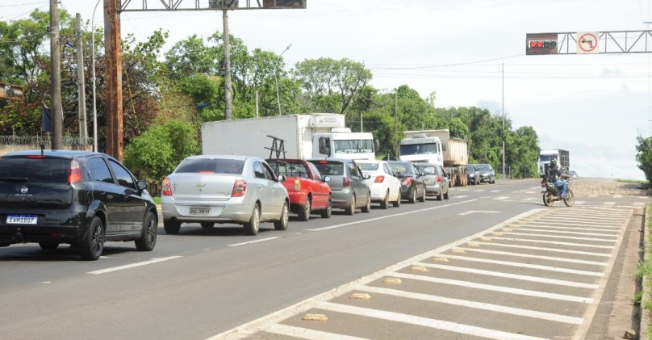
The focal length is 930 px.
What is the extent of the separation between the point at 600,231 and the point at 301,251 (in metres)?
9.09

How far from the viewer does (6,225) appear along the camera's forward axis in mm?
12981

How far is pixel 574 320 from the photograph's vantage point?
9111 mm

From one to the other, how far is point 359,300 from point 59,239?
208 inches

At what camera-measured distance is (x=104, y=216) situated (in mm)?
13948

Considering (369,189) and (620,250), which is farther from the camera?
(369,189)

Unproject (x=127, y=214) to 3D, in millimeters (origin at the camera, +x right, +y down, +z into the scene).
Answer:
(-3154, 707, 14914)

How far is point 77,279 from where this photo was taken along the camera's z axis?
11.2 meters

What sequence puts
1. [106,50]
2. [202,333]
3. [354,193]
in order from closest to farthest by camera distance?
[202,333] → [354,193] → [106,50]

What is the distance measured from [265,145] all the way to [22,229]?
26359 mm

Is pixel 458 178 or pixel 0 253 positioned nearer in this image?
pixel 0 253

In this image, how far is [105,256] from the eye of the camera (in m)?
14.6

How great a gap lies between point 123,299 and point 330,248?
22.4ft

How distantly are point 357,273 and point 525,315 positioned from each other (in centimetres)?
351

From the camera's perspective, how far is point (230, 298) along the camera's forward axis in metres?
9.89

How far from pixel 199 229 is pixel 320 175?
21.4 ft

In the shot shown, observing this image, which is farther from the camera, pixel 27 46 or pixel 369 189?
pixel 27 46

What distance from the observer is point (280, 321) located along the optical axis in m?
8.42

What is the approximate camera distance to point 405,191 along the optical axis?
121ft

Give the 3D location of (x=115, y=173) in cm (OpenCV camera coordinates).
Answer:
(-336, 5, 1499)

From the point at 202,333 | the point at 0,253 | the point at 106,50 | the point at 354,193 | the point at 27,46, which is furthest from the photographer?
the point at 27,46

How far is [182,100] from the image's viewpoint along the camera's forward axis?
66599 millimetres

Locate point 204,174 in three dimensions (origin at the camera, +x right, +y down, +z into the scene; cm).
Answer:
(-240, 8, 1850)
